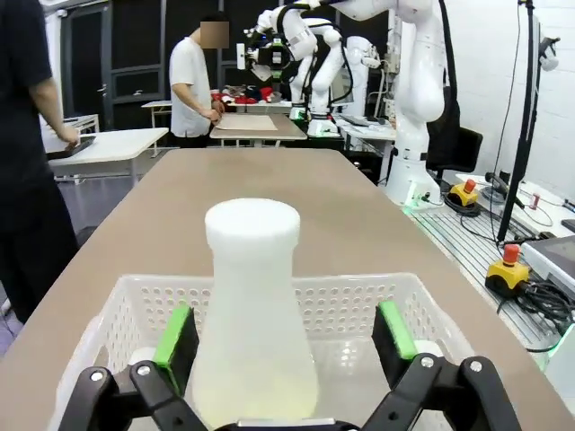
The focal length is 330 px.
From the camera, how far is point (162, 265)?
1.391ft

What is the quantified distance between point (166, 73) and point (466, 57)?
3.872 m

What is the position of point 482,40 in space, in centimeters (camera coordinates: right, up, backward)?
(209.8, 192.1, -262.0)

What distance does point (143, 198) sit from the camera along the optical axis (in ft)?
2.115

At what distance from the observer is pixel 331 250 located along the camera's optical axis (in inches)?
19.23

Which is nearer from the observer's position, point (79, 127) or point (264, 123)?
point (264, 123)

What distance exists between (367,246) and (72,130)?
3.736ft

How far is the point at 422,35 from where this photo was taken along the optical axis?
0.799 meters

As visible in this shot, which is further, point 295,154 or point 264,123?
point 264,123

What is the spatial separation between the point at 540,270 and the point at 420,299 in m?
0.640

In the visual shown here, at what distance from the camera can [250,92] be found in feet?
12.846

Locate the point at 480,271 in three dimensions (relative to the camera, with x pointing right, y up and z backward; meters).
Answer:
(0.480, -0.122, -0.697)

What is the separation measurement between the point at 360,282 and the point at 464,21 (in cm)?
399.3

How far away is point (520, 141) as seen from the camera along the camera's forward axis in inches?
24.66

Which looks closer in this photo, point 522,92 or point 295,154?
point 295,154

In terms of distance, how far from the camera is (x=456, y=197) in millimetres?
1064

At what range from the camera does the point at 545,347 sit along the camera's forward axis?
442 millimetres
